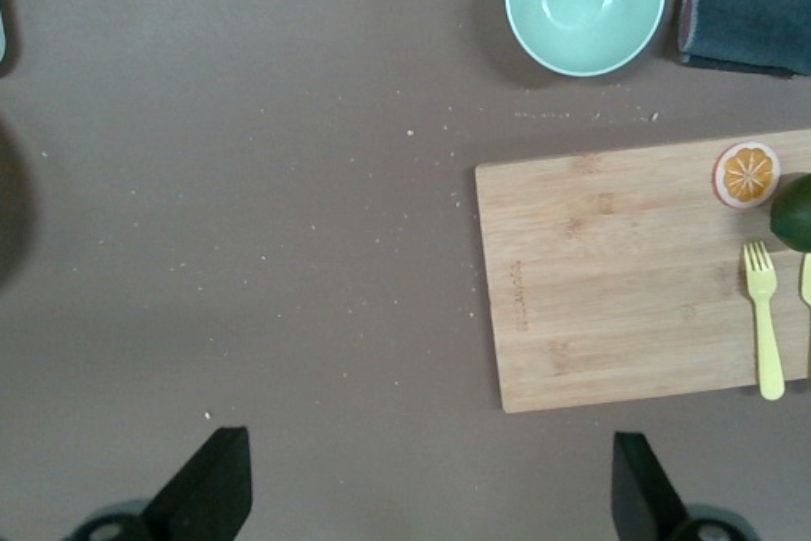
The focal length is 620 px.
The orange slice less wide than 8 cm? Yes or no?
yes
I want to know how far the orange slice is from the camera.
52.6 cm
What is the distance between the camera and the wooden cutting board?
54.4 cm
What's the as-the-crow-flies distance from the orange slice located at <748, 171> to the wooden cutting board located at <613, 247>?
13.2 cm
